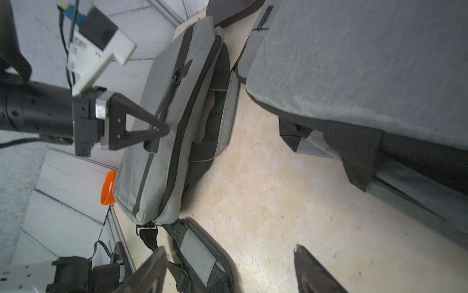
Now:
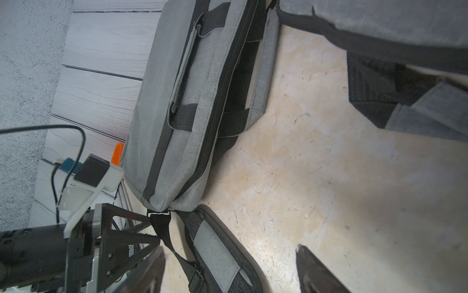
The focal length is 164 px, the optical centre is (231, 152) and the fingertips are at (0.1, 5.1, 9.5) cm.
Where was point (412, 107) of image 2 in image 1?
[307, 139]
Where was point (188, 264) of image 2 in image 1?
[175, 266]
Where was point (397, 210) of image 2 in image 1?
[306, 201]
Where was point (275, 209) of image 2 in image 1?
[240, 212]
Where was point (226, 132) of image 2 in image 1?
[199, 157]
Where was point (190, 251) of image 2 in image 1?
[176, 257]
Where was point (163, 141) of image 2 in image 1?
[147, 165]
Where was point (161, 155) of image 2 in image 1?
[145, 177]
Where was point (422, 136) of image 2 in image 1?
[314, 156]
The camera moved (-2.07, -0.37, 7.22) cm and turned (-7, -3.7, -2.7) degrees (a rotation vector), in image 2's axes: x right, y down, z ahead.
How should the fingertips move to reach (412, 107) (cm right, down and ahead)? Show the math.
Same point in image 1: (307, 139)
Lens distortion: small
Without the rotation = (307, 139) rotated by (7, 3.7, 2.7) degrees = (323, 122)
Parallax in x = 323 - 412 = -89 px
Pixels from centre = 323 - 231 = 92 px
Depth = (focal length · move right - pixels from centre · move ahead) / parallax = (164 · (-2.07) - 92 · 7.22) / (-89) = (-339.48 - 664.24) / (-89) = -1003.72 / (-89) = 11.3 cm
Right of the camera ≈ 12.5 cm
Down from the camera ≈ -2.9 cm
From the fingertips = (right, down, depth) - fingertips = (12.5, -2.9, 11.3) - (0.1, 5.1, 9.5) = (12.4, -8.0, 1.8) cm
Between the fingers? no
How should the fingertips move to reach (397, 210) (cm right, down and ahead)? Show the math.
Same point in image 1: (306, 201)
Lens distortion: small
Without the rotation = (306, 201) rotated by (7, 3.7, 2.7) degrees = (315, 185)
Parallax in x = 315 - 397 = -82 px
Pixels from centre = 315 - 231 = 84 px
Depth = (focal length · move right - pixels from centre · move ahead) / parallax = (164 · (-2.07) - 84 · 7.22) / (-82) = (-339.48 - 606.48) / (-82) = -945.96 / (-82) = 11.5 cm
Right of the camera ≈ 11.7 cm
Down from the camera ≈ 3.7 cm
From the fingertips = (right, down, depth) - fingertips = (11.7, 3.7, 11.5) - (0.1, 5.1, 9.5) = (11.6, -1.4, 2.0) cm
Between the fingers? no
